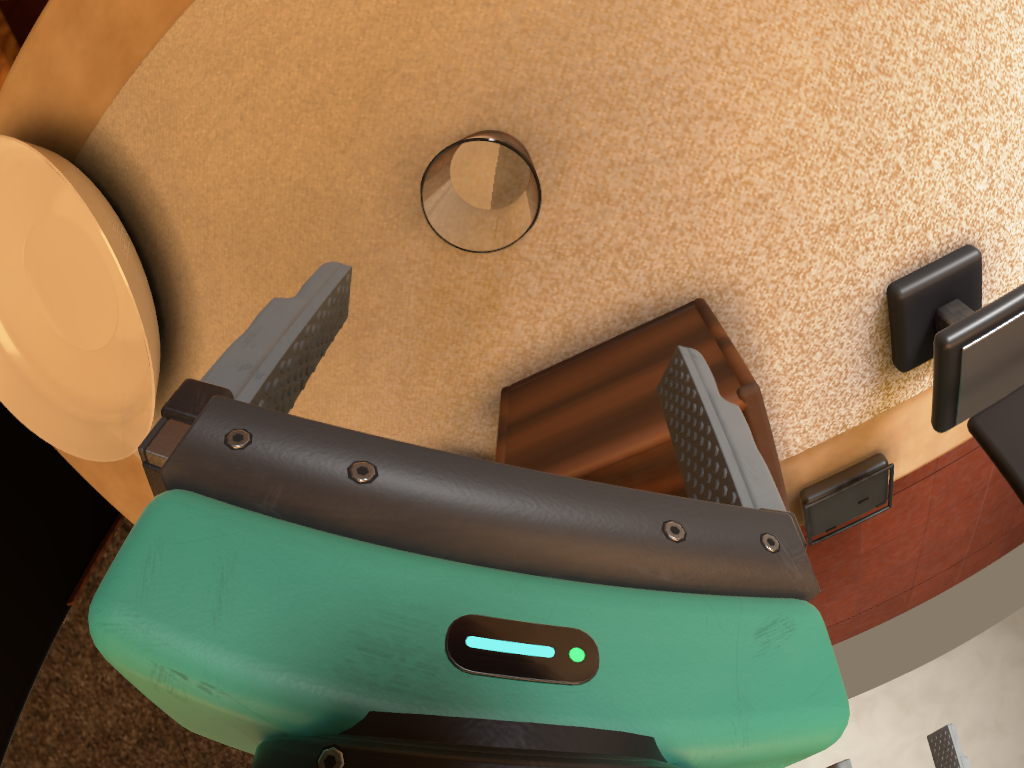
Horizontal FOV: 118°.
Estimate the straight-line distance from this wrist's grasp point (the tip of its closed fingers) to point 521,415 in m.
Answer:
0.261

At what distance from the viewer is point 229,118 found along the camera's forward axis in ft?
1.053

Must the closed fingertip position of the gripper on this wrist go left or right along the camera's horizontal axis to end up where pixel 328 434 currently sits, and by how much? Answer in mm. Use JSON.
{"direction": "left", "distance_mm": 29}

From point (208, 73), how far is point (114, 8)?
0.144 m

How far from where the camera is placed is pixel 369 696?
0.045 meters

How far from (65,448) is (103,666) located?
1.980 m

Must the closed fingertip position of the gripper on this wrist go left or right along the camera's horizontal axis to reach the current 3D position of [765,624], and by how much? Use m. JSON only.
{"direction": "right", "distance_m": 0.038}

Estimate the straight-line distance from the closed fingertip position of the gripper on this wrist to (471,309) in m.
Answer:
0.265

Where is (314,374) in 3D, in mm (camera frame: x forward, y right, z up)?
(467, -196, 9)

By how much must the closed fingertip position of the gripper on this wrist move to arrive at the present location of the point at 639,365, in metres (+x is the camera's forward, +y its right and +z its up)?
(0.221, 0.100, -0.004)

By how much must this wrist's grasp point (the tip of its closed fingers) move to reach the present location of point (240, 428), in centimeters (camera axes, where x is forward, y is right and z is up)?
(-9.3, -4.3, -2.5)

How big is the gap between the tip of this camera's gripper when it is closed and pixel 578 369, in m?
0.269

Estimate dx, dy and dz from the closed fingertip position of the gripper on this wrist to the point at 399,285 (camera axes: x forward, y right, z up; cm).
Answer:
(24.7, -9.6, 6.5)

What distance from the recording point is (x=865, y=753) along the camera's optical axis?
10.844 feet

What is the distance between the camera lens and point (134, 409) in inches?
18.40

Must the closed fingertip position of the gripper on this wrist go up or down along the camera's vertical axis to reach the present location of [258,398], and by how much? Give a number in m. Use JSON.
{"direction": "down", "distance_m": 0.021}

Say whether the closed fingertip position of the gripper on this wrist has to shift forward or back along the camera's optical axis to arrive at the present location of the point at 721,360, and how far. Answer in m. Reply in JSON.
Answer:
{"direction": "forward", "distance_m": 0.173}

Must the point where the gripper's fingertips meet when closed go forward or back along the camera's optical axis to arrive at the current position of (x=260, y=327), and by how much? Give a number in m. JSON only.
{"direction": "back", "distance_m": 0.051}

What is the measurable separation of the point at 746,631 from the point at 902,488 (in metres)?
2.548

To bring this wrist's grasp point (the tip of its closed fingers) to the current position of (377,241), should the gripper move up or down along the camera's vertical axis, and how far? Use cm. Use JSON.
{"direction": "up", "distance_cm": 9.9}
